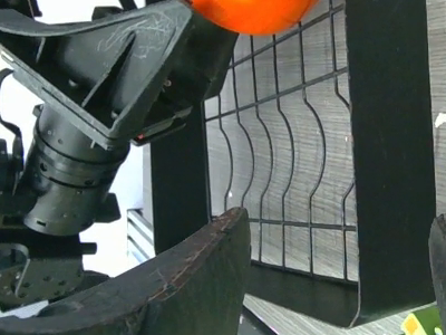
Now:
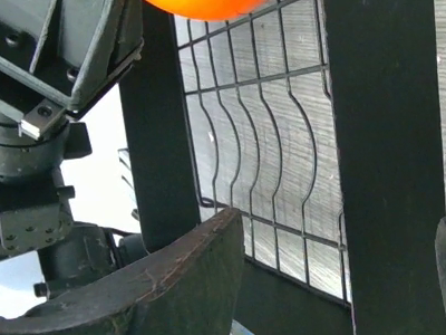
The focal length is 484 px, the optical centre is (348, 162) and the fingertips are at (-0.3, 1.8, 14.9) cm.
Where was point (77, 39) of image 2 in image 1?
[132, 81]
